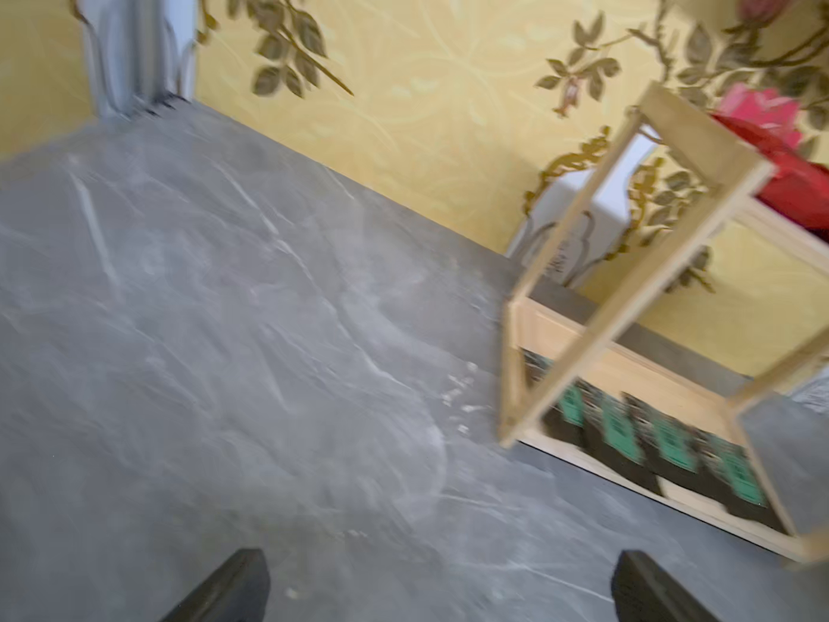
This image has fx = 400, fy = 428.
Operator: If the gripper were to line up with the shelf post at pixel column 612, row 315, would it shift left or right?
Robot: right
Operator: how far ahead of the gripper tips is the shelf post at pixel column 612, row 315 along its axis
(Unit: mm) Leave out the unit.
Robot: 159
